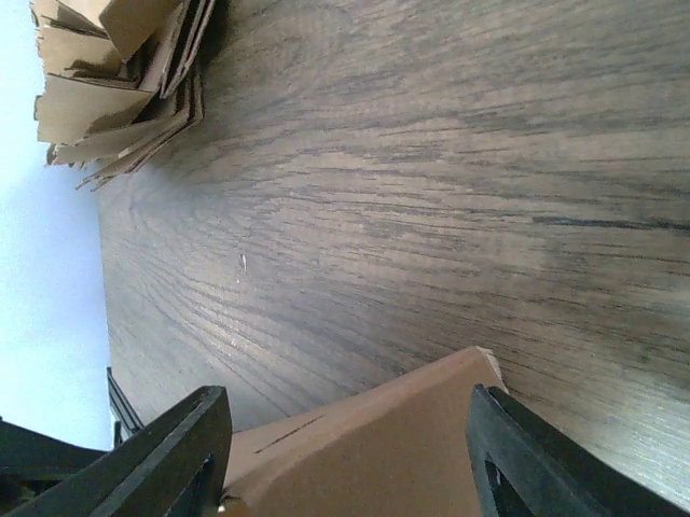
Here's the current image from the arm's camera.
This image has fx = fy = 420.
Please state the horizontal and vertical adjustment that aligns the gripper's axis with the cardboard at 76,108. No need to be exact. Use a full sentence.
The lateral and vertical move bringing the gripper in line with the cardboard at 76,108 is 193 millimetres left and 43 millimetres up.
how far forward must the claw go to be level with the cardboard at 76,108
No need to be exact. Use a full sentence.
Counting only the direction the gripper points, the cardboard at 76,108 is ahead of the jaw tips by 237 millimetres.
